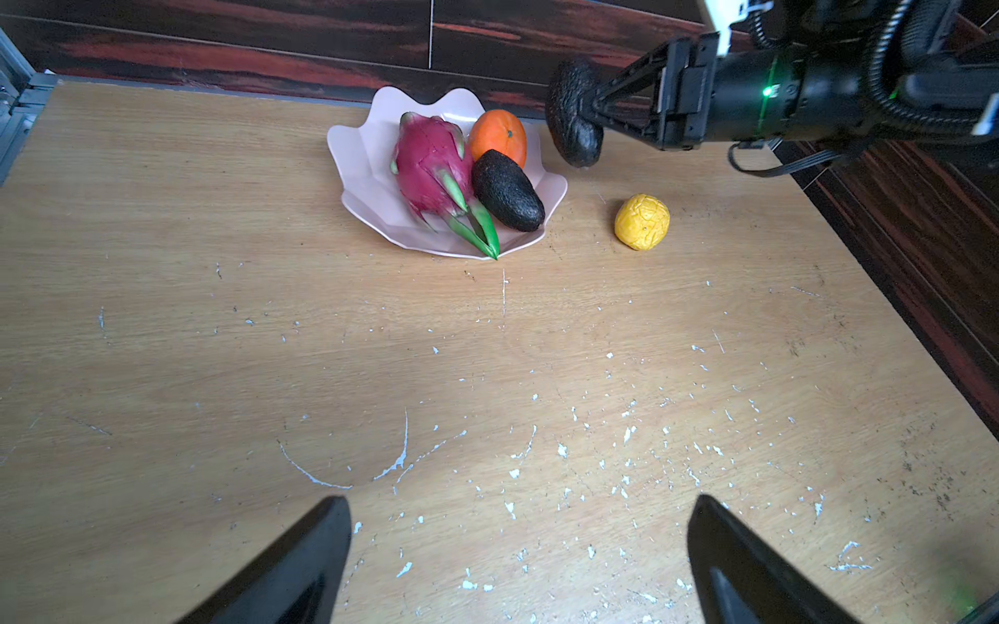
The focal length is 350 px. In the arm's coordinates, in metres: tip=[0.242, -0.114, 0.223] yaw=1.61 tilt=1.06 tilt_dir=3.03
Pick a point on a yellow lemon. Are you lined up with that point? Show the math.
Yellow lemon: at (641, 221)
Where the gripper would land, going straight down: (436, 539)
Offset right in the image ≈ 0.216 m
Offset up in the image ≈ 0.318 m
Image right, in the arm's axes = (cos(yaw), sin(yaw)) = (cos(1.61), sin(1.61)) = (-0.039, 0.999)
Image up, in the arm's axes = (-sin(yaw), cos(yaw)) = (-0.999, -0.039)
Move = offset right × image right + offset up × image up = 0.216 × (-0.039, 0.999) + 0.318 × (-0.999, -0.039) = (-0.326, 0.203) m
Target = tip + move = (0.242, -0.114) + (-0.326, 0.203) = (-0.084, 0.089) m
Distance to move = √((-0.326)² + 0.203²) = 0.384 m
Lined up (within 0.02 m)? 0.384 ≥ 0.02, so no
